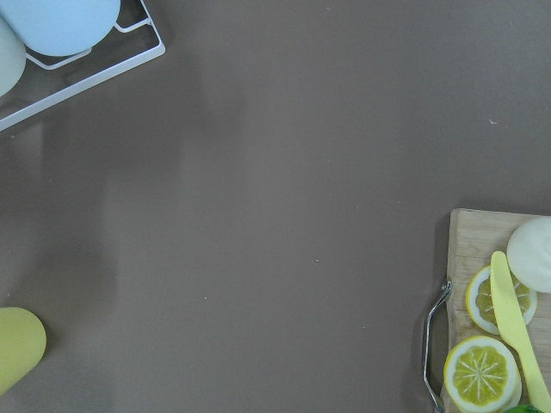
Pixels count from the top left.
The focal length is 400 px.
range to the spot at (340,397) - 33.8 centimeters.
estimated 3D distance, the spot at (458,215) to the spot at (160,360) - 28.0 centimeters.
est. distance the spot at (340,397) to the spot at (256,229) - 15.9 centimeters.
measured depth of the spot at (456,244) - 33.6 centimeters.
